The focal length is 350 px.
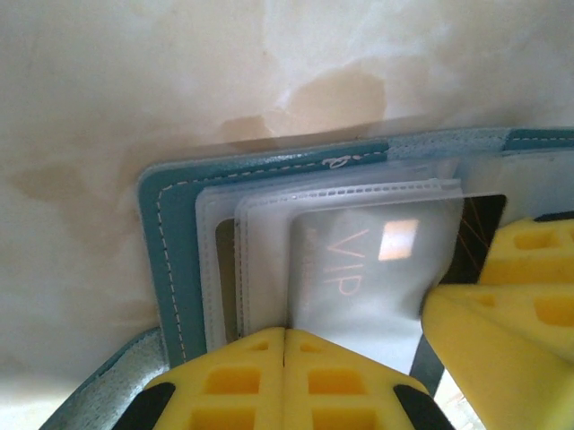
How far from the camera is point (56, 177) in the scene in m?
0.060

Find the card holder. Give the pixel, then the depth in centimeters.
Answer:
(170,269), 7.5 centimeters

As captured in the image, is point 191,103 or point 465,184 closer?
point 191,103

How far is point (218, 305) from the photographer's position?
0.081m

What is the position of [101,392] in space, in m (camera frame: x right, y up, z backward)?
(-0.040, -0.039, -0.078)

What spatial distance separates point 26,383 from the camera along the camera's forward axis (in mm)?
77

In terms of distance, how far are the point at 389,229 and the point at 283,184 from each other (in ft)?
0.101

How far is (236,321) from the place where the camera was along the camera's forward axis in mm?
85

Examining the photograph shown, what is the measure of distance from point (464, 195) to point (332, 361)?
5.0 cm

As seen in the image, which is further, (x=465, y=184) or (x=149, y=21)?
(x=465, y=184)

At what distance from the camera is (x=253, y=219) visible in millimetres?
72

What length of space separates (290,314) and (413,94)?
6.3cm

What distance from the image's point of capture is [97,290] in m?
0.074

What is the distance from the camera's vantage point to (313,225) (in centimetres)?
8.0

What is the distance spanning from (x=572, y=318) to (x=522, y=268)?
0.062ft

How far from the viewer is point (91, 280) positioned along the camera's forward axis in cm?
7.2

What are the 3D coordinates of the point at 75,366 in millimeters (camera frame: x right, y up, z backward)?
(-48, -34, -81)
